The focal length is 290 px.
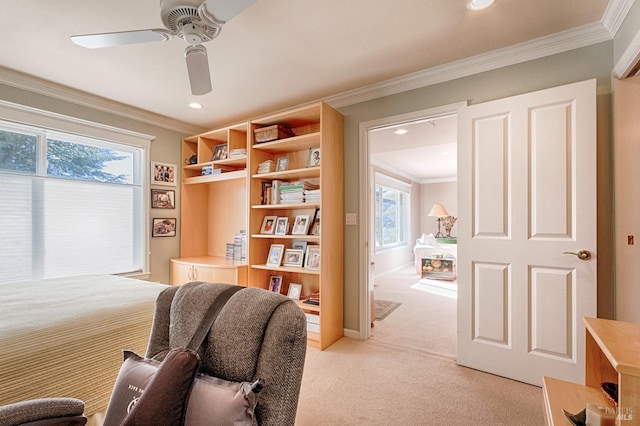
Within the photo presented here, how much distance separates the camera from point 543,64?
7.19 ft

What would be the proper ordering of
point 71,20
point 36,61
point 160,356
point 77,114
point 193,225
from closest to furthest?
point 160,356, point 71,20, point 36,61, point 77,114, point 193,225

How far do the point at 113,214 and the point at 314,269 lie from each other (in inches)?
95.1

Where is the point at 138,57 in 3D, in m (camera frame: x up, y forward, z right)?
(1.24, 2.33, -1.45)

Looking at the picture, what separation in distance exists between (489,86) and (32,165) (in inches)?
165

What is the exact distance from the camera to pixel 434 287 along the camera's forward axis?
551 centimetres

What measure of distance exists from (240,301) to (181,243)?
10.8 ft

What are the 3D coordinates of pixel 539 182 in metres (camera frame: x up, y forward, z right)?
(0.22, 2.11, 1.59)

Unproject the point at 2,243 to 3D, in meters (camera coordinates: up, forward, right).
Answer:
(-0.27, 2.57, -2.79)

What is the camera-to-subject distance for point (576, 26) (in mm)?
1967

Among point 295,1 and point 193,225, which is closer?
point 295,1

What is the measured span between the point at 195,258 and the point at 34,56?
252 cm

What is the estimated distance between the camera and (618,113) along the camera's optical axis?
1.88m

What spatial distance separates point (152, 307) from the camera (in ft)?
5.75

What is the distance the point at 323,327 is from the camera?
2771mm

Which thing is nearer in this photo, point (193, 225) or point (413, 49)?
point (413, 49)

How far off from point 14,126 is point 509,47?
4.28 meters

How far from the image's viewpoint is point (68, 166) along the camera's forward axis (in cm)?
303

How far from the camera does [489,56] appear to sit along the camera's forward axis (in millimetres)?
2305

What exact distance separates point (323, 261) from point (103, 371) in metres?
1.76

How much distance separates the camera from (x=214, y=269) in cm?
336

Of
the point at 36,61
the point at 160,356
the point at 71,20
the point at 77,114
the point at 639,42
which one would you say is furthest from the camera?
the point at 77,114

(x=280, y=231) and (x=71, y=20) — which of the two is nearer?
(x=71, y=20)
